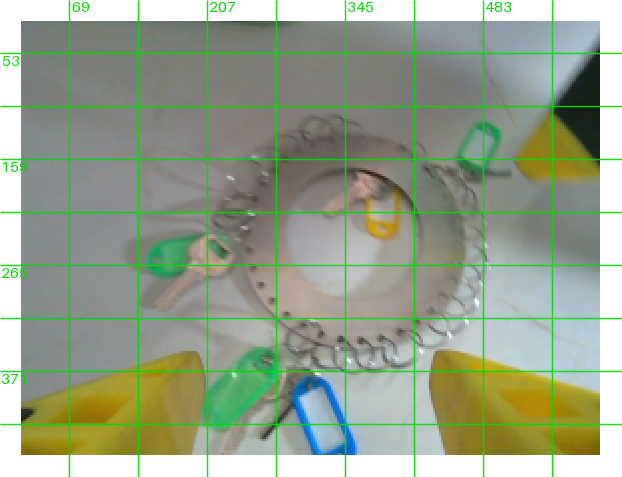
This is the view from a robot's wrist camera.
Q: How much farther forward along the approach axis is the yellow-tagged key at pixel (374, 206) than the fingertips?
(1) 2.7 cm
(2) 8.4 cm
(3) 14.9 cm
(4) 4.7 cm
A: 3
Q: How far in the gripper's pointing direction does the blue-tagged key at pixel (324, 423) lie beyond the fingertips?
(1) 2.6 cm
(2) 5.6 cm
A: 2
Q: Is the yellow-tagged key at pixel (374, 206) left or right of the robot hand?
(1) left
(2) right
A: 2
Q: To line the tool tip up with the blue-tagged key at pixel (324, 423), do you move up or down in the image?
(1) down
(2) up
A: 1
